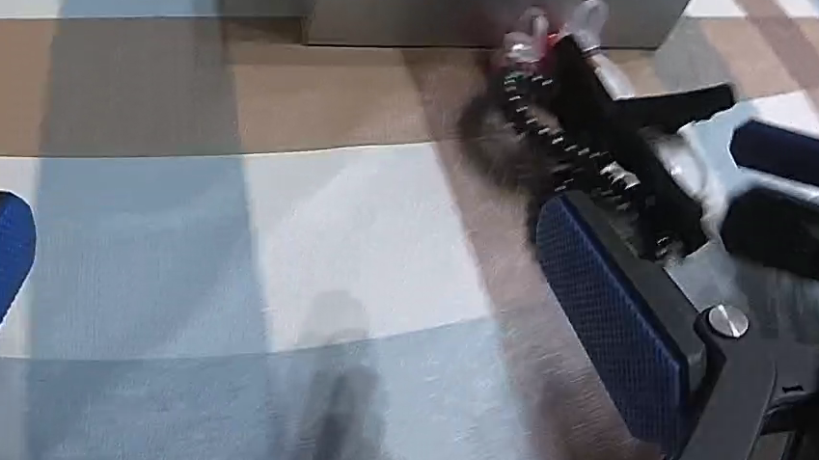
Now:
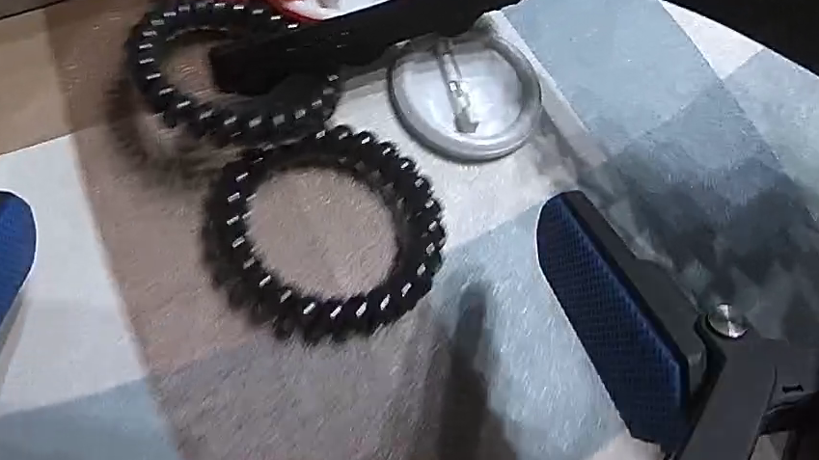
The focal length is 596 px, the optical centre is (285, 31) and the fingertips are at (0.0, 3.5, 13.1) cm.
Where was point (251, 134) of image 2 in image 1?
[577, 159]
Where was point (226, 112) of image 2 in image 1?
[570, 141]
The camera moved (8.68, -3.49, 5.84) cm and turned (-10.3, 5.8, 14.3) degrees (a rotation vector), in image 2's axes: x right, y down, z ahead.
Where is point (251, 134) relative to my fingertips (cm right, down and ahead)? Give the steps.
Match in image 1: (577, 159)
Lens distortion: too large to triangulate
Depth ≈ 12.6 cm
Right of the camera = (x - centre x) · depth / focal length = (251 - 285) · 12.6 / 596 = -0.7 cm
Down from the camera = (y - centre y) · depth / focal length = (134 - 31) · 12.6 / 596 = 2.2 cm
Offset = (right, down, depth) - fingertips = (-0.7, 2.2, 12.6) - (0.0, 3.5, 13.1) = (-0.7, -1.3, -0.5) cm
Would the fingertips close on that exact spot? maybe
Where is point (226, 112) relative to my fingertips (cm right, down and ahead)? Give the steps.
Match in image 1: (570, 141)
Lens distortion: too large to triangulate
Depth ≈ 12.5 cm
Right of the camera = (x - centre x) · depth / focal length = (226 - 285) · 12.5 / 596 = -1.2 cm
Down from the camera = (y - centre y) · depth / focal length = (112 - 31) · 12.5 / 596 = 1.7 cm
Offset = (right, down, depth) - fingertips = (-1.2, 1.7, 12.5) - (0.0, 3.5, 13.1) = (-1.2, -1.8, -0.6) cm
Would the fingertips close on that exact spot? no
